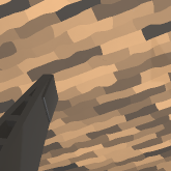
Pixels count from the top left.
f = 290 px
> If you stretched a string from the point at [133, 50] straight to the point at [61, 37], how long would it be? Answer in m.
Somewhere around 0.113 m.
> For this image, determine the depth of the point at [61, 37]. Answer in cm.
Depth: 42.9 cm.
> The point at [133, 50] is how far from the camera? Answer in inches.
17.4 in, roughly.
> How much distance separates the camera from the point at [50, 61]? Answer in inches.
Maybe 18.0 in.
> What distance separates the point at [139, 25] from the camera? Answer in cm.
The camera is 41.4 cm from the point at [139, 25].
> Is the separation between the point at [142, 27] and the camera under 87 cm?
Yep.
